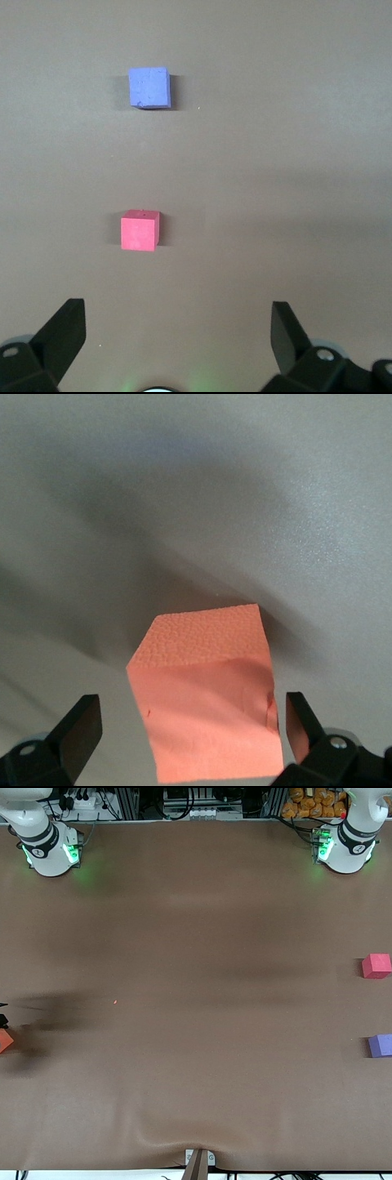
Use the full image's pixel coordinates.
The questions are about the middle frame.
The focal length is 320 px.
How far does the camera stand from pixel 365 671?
18.5 centimetres

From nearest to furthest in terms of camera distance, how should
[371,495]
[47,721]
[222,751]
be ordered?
[222,751] → [371,495] → [47,721]

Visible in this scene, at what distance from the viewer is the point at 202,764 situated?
14.1 centimetres

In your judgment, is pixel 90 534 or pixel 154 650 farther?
pixel 90 534

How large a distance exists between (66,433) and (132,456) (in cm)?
3.6

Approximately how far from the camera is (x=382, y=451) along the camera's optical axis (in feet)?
0.50

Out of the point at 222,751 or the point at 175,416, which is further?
the point at 175,416

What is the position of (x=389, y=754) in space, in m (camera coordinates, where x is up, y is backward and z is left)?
(-0.053, -0.097, -0.063)

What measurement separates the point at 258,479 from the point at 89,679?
0.529 feet

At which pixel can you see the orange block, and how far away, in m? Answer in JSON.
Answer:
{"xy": [204, 695], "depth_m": 0.131}

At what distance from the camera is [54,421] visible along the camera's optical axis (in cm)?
16.8

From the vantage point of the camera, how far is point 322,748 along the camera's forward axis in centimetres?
10.4

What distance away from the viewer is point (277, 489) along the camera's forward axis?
0.535 ft

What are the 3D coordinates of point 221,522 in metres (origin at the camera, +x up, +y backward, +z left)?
(0.037, -0.171, -0.014)

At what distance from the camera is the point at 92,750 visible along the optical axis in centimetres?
14.1

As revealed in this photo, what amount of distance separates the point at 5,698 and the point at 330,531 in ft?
0.77

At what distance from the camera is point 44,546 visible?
188mm

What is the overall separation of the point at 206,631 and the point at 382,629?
10.5cm
